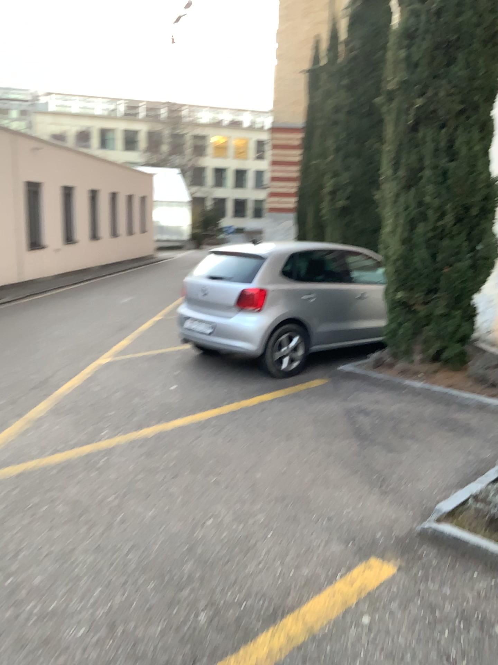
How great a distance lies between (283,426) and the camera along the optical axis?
4.69 m

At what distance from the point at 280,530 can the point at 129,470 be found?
1209 millimetres

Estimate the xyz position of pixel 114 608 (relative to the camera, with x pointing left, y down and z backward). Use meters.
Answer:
(0.57, 1.20, -2.35)

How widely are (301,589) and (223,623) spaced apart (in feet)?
1.30

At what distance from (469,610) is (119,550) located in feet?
5.40

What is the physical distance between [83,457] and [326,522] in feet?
5.99

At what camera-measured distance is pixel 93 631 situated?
87.2 inches

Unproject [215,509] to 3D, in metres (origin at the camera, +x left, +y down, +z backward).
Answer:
(0.19, 1.06, -3.21)

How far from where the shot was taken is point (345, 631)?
2.25 metres

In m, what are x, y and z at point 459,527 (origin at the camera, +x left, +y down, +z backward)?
(-1.12, 1.07, -2.93)

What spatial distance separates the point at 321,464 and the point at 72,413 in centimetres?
230

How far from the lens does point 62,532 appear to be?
2.93 meters

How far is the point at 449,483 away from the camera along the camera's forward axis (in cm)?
358

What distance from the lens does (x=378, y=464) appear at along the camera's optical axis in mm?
3875

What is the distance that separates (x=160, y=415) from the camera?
489 cm

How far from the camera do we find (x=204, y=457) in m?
3.95

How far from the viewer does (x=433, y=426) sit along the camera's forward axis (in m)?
4.75
